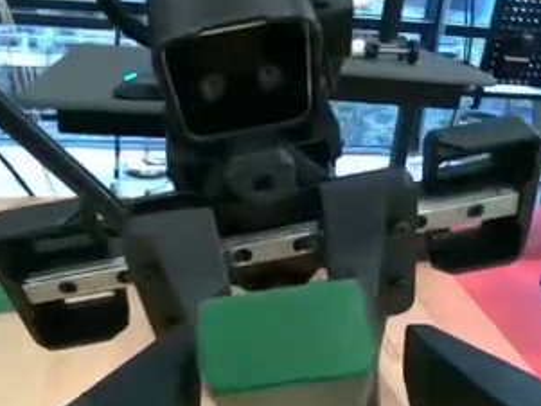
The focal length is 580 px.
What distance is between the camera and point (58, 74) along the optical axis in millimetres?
1051

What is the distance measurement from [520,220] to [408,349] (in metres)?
0.12

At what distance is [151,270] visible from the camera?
17.1 cm

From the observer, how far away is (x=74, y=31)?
275.0cm

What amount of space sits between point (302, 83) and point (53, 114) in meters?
0.85

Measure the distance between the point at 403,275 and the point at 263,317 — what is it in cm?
11.8

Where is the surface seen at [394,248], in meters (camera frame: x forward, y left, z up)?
(0.186, -0.039, -0.015)

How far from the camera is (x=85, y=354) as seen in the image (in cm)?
43.6

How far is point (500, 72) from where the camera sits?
2.22 m

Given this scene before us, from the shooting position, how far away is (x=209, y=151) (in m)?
0.19

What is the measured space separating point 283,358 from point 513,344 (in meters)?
0.48

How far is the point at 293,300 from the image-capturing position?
0.280 feet

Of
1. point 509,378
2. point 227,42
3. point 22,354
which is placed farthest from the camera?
point 22,354

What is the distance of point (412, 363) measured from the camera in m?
0.10

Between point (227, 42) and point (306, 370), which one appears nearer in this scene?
point (306, 370)

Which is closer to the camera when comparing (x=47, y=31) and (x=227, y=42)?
(x=227, y=42)

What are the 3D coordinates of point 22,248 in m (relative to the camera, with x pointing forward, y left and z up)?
(0.186, 0.079, -0.015)

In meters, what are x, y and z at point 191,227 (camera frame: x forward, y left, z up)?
(0.176, 0.024, -0.007)

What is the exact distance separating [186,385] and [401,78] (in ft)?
3.09

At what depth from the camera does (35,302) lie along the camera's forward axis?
7.84 inches

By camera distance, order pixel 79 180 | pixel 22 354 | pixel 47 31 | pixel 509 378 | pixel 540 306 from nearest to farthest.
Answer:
pixel 509 378 < pixel 22 354 < pixel 540 306 < pixel 79 180 < pixel 47 31

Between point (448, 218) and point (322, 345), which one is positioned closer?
point (322, 345)
